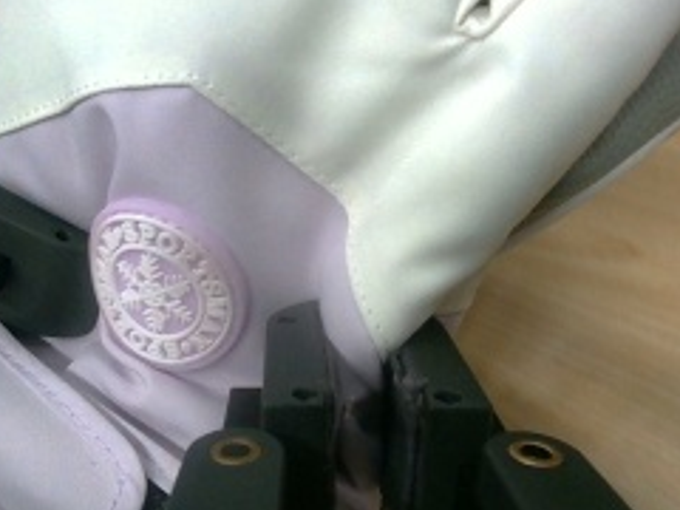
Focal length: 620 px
| the round badge real width | 0.023 meters |
